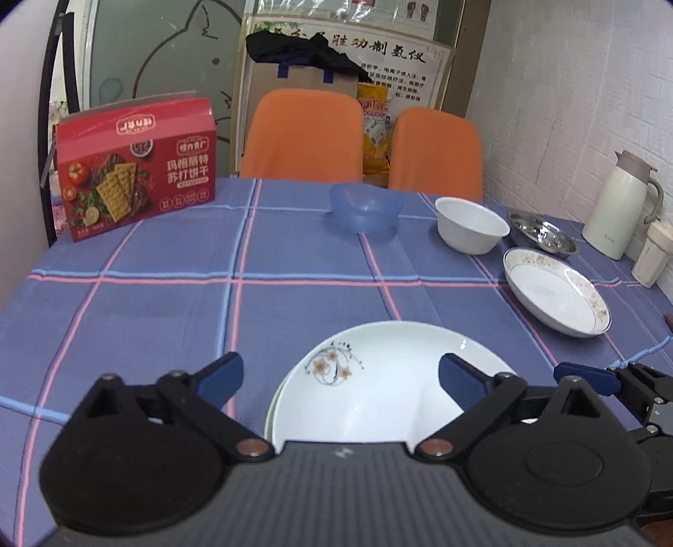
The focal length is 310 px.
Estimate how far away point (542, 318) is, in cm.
29.5
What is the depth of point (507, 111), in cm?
101.5
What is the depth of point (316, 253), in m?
0.350
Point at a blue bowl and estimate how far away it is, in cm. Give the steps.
Location: (361, 215)
Edges: (332, 208), (401, 208)
Span in pixels = 401 - 332 = 69 px
Real span ~ 9.0 cm
Depth = focal length * real span / span in pixels = 310 * 9.0 / 69 = 40.4 cm
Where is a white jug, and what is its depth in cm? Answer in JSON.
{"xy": [608, 230], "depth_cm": 52.9}
